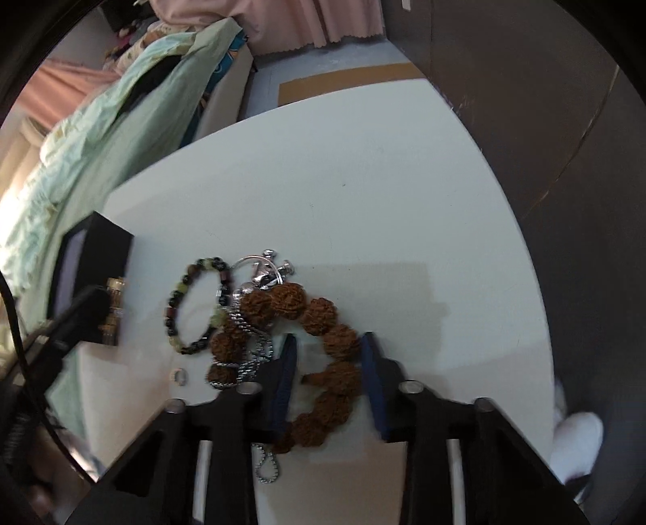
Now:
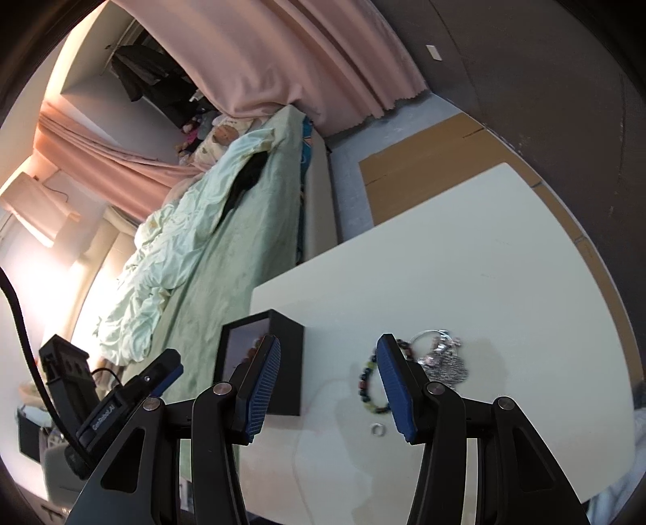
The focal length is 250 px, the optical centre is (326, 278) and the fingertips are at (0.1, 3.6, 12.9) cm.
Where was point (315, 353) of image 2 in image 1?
[138, 269]
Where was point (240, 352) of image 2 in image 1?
[71, 266]
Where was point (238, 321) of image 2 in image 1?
[73, 228]
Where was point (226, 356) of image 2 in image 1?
[63, 272]
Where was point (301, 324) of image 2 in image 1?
[130, 232]
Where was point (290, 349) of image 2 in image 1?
[110, 261]
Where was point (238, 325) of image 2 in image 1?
[73, 233]
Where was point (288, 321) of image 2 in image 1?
[114, 228]
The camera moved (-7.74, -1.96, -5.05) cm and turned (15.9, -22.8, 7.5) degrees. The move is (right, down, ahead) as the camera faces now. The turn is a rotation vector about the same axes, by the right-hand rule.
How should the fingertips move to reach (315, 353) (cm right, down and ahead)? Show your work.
Same point in image 1: (138, 269)
Lens distortion: too large to triangulate
Depth ≈ 28.2 cm
Right of the camera ≈ -1.4 cm
Down from the camera ≈ 8.8 cm
Offset = (right, down, depth) − fingertips = (-1.4, 8.8, 28.2) − (0.1, 3.6, 12.9) = (-1.5, 5.2, 15.3) cm
Would closing now pinch that exact spot? no
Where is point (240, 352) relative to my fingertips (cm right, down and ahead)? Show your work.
Same point in image 1: (71, 266)
Lens distortion: too large to triangulate
Depth ≈ 32.6 cm
Right of the camera ≈ -12.2 cm
Down from the camera ≈ 10.5 cm
Offset = (right, down, depth) − fingertips = (-12.2, 10.5, 32.6) − (0.1, 3.6, 12.9) = (-12.3, 6.9, 19.7) cm
Would closing now pinch that exact spot? no
